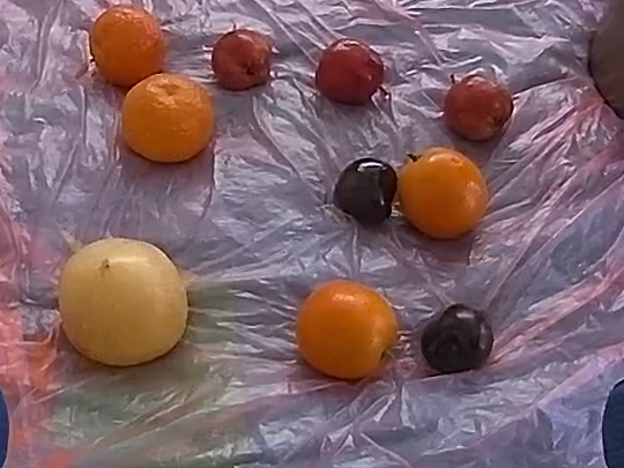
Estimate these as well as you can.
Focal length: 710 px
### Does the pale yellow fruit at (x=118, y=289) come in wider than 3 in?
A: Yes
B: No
B

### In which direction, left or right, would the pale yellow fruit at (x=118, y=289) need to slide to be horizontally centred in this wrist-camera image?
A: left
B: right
B

